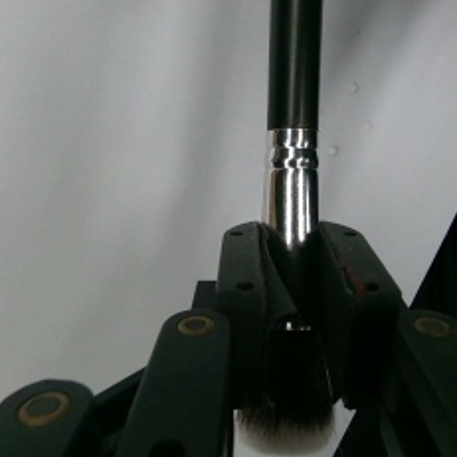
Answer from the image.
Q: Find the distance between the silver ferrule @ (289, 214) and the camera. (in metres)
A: 0.085 metres or so.
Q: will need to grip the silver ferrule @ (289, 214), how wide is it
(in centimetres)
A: About 1.0 centimetres across.
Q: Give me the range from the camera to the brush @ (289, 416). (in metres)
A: 0.085 metres from the camera.
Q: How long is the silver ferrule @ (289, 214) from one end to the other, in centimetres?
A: 2.4 centimetres.
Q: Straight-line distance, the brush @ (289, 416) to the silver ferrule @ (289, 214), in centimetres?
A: That's roughly 4.0 centimetres.
